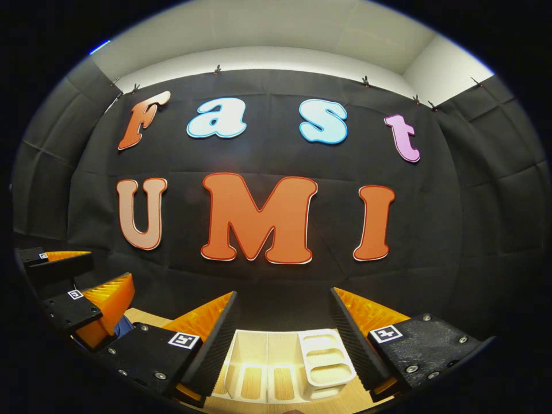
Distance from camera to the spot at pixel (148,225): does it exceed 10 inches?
yes
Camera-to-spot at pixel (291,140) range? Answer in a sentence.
I'd estimate 23 inches.
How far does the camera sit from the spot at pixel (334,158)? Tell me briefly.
About 23 inches from the camera.
